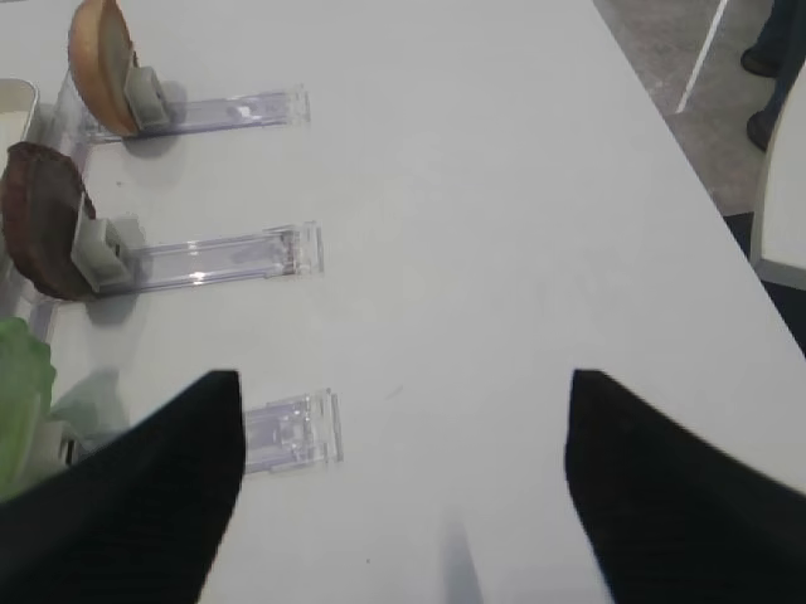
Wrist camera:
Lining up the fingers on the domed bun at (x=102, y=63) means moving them 19.7 cm to the left and 5.2 cm up.
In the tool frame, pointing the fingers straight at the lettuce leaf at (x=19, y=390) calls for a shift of 18.0 cm to the left and 8.6 cm down.
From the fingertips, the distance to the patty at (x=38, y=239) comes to 28.2 cm.
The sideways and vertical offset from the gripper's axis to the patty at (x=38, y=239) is 19.0 cm to the left and 3.0 cm down.
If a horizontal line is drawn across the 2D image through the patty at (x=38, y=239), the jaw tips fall below it.
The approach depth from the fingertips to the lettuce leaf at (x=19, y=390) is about 14.8 cm.
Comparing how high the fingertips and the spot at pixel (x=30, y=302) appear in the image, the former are lower.
